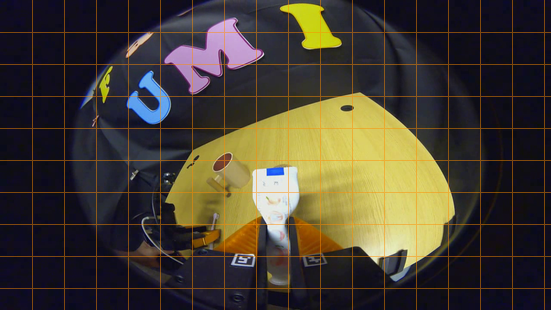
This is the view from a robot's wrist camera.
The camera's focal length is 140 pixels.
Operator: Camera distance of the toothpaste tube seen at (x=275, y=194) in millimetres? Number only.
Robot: 121
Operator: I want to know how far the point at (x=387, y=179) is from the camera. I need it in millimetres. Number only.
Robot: 227
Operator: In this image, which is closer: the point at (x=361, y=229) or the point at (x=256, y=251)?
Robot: point at (x=256, y=251)
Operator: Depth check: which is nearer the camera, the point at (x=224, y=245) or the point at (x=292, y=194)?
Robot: point at (x=224, y=245)
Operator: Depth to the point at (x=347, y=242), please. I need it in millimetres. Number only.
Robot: 185
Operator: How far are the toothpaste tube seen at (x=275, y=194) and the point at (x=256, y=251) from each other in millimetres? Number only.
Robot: 60
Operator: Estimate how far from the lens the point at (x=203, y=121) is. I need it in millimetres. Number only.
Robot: 625
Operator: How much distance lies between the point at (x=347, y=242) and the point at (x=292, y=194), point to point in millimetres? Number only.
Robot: 191
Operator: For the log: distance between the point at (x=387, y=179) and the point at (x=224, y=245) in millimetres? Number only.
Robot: 319
